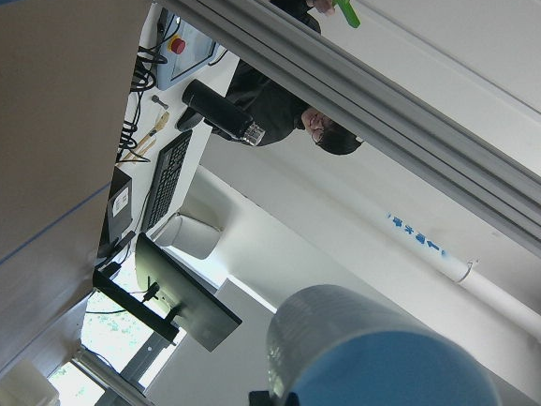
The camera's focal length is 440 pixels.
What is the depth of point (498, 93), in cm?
215.8
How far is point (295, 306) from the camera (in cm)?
18.6
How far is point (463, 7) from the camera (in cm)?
203.2
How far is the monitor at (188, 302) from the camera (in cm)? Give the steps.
Physical size ≈ 31.6 cm
Opposite edges: (134, 256), (228, 336)
Apparent size = √((228 - 134)² + (336 - 256)²) = 123 px
Distance = focal length × physical size / apparent size = 440 × 31.6 / 123 = 113.0 cm
